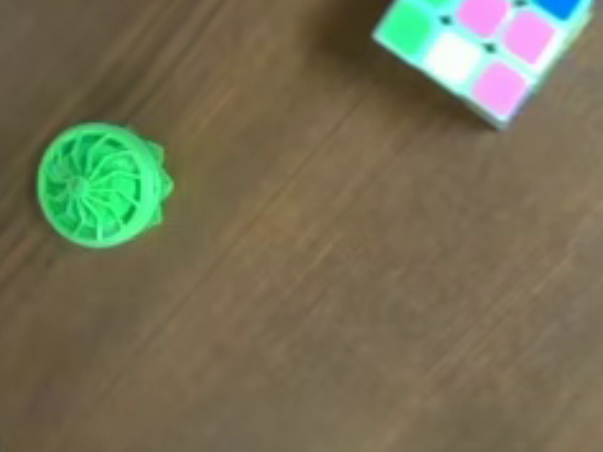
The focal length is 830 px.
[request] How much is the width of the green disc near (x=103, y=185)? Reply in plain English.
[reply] That'd be about 5.3cm.
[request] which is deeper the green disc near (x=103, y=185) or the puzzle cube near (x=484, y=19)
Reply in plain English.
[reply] The green disc, by depth.
